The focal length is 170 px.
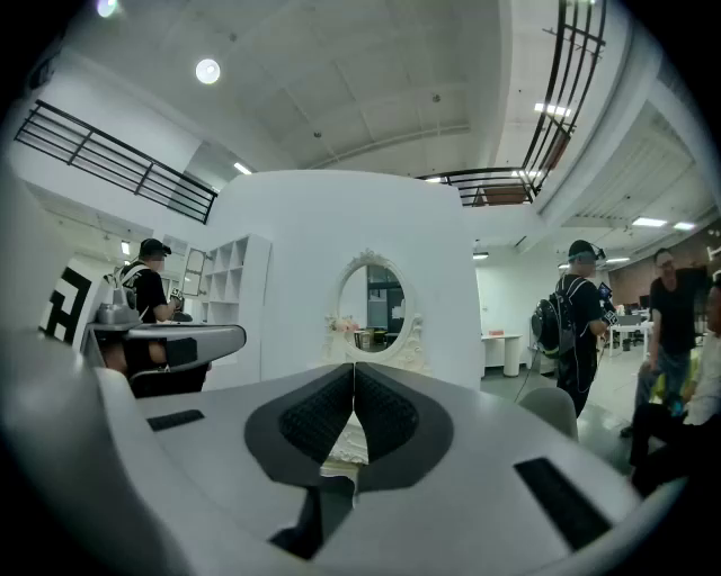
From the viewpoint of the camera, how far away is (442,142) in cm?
342.9

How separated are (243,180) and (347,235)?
2.429 meters

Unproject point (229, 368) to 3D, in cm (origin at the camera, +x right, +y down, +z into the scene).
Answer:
(-103.9, 68.1, 107.1)

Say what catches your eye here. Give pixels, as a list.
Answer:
- mirror (375,305)

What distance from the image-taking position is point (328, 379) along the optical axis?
8.5 cm

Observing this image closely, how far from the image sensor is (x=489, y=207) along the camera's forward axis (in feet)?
7.354

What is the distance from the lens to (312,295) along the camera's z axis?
1.226m

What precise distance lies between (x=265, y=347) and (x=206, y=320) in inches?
35.97

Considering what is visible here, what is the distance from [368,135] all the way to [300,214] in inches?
158.67

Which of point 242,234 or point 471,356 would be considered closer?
point 471,356

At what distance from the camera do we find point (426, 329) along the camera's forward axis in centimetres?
89.9

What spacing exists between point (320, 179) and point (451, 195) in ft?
3.858

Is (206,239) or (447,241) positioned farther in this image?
(206,239)

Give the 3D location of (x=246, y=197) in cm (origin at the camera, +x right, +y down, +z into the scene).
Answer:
(-159.3, -120.8, 197.2)

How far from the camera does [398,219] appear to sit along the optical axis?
3.568 feet

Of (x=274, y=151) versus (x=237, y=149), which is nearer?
(x=237, y=149)

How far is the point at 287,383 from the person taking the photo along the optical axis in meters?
0.076

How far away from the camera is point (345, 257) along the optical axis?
118.0 cm
